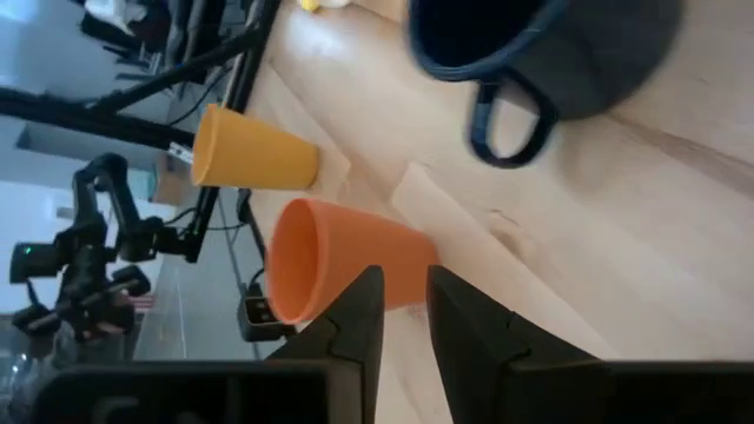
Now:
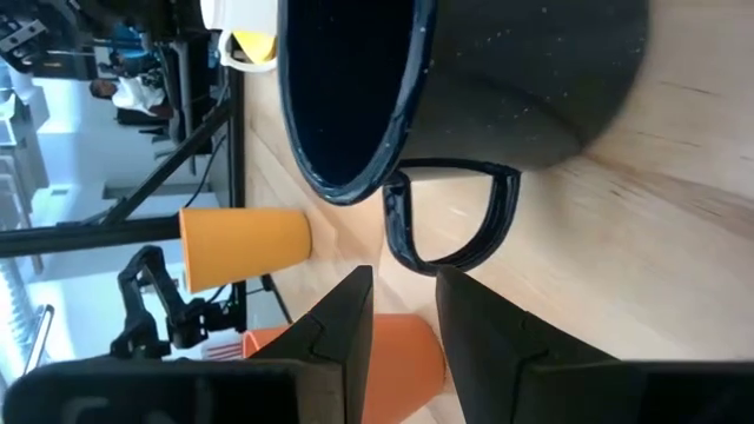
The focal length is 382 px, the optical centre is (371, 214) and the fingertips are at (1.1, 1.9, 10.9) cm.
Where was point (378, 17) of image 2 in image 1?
out of view
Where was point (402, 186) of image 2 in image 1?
[497, 85]
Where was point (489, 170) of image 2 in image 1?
[544, 107]
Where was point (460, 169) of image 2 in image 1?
[529, 97]
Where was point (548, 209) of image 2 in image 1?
[567, 153]
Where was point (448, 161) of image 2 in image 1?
[529, 85]
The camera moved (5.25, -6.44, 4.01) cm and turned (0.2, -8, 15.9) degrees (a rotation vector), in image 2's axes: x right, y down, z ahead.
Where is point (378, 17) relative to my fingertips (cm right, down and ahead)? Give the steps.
Match in image 1: out of view, so can't triangulate
Estimated depth ~ 15.4 cm
Right of the camera = (x - centre x) * depth / focal length = (378 - 371) * 15.4 / 382 = 0.3 cm
Down from the camera = (y - centre y) * depth / focal length = (17 - 214) * 15.4 / 382 = -7.9 cm
Offset = (right, down, depth) - fingertips = (0.3, -7.9, 15.4) - (1.1, 1.9, 10.9) = (-0.8, -9.8, 4.5) cm
Between the fingers? no
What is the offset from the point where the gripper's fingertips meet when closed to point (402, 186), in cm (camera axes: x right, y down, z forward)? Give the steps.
Match in image 1: (497, 85)
Lens distortion: small
Without the rotation = (497, 85) rotated by (-0.2, 8, -15.9) degrees = (515, 41)
Shift in y = 41 - 186 = -145 px
Pixels from centre = 41 - 214 = -173 px
Depth = (focal length * move down - pixels from centre * move ahead) / shift = (382 * (-6.44) - (-173) * 4.01) / (-145) = (-2460.08 - (-693.73)) / (-145) = -1766.35 / (-145) = 12.2 cm
Right of the camera = (x - centre x) * depth / focal length = (402 - 371) * 12.2 / 382 = 1.0 cm
Down from the camera = (y - centre y) * depth / focal length = (186 - 214) * 12.2 / 382 = -0.9 cm
Offset = (right, down, depth) - fingertips = (1.0, -0.9, 12.2) - (1.1, 1.9, 10.9) = (-0.1, -2.8, 1.3) cm
Between the fingers? no
